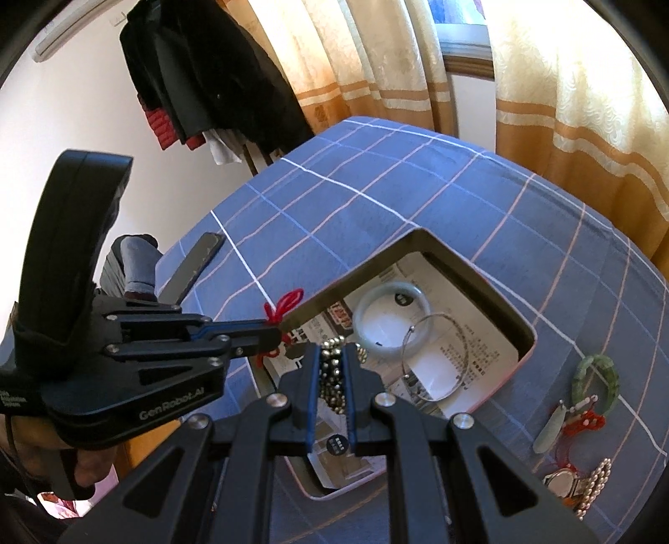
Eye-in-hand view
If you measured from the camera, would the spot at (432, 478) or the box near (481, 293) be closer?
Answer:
the spot at (432, 478)
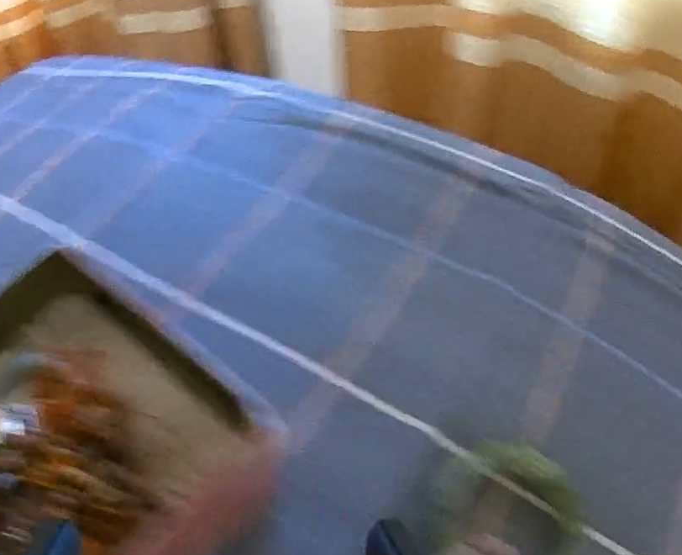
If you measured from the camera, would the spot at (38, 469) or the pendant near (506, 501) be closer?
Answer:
the spot at (38, 469)
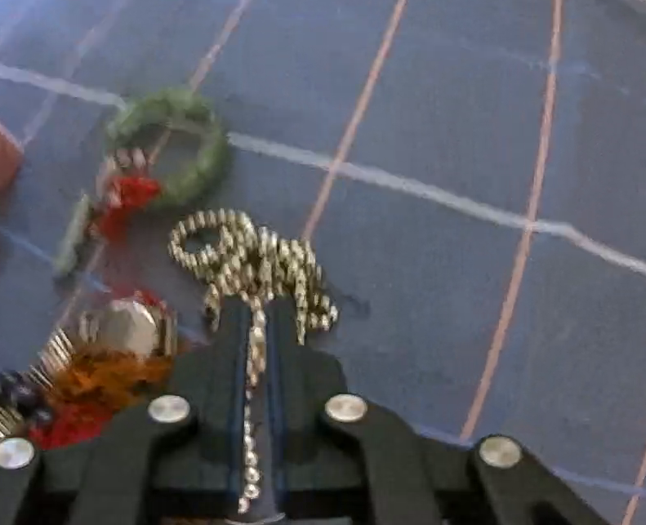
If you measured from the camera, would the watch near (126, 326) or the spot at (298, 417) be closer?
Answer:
the spot at (298, 417)
